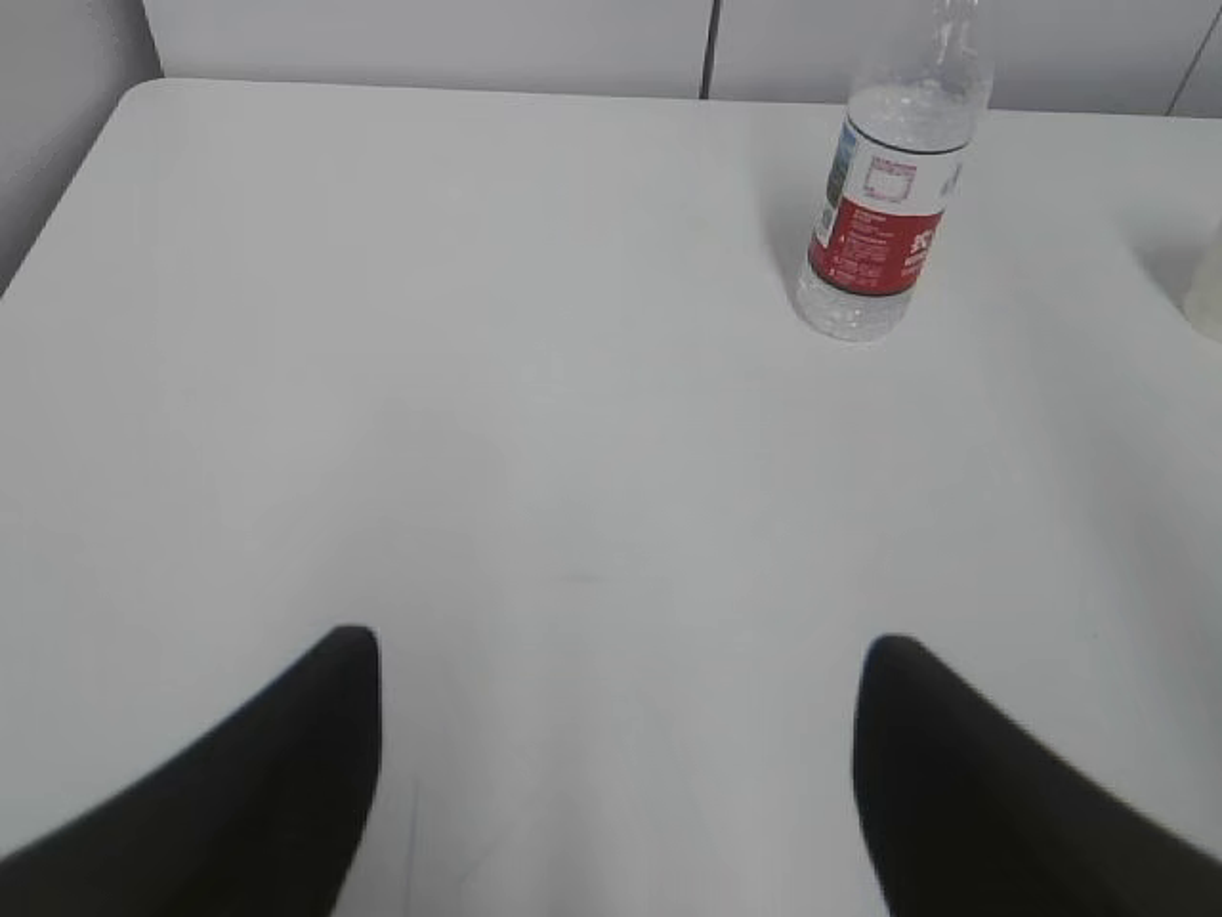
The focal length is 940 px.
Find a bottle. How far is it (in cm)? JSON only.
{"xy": [919, 100], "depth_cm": 42.0}
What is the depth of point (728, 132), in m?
0.665
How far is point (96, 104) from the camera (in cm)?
65.2
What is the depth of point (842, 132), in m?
0.453
